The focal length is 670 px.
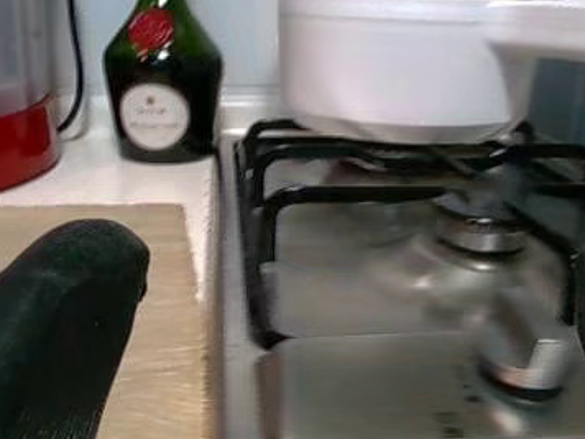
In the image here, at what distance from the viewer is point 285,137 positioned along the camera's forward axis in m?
0.51

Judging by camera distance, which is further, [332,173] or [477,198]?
[332,173]

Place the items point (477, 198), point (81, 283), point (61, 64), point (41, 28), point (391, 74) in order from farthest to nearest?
point (61, 64), point (41, 28), point (391, 74), point (477, 198), point (81, 283)

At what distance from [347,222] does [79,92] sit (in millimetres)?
342

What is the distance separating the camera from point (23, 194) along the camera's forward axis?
19.09 inches

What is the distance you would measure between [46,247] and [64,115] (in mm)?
587

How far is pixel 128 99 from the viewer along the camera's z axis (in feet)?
1.79

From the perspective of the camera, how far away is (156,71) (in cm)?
53.6

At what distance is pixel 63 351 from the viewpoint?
74 mm

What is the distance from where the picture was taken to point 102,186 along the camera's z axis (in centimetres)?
50.9

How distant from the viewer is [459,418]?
0.21 m

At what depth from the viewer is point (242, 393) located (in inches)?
8.81

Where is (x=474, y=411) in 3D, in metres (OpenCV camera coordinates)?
(0.057, 0.060, 0.210)

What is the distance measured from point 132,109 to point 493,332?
1.325 feet

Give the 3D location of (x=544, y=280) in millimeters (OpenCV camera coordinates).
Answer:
(119, 28, 313)

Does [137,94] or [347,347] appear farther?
[137,94]

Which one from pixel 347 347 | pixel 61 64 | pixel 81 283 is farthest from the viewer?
pixel 61 64

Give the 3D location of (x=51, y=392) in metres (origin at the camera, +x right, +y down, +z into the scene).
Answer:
(-0.025, 0.018, 0.071)

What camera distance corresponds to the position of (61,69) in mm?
612

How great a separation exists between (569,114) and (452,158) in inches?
6.63

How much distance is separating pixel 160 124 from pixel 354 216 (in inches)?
8.80

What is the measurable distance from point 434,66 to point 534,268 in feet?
0.50

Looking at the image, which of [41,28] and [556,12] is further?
[41,28]
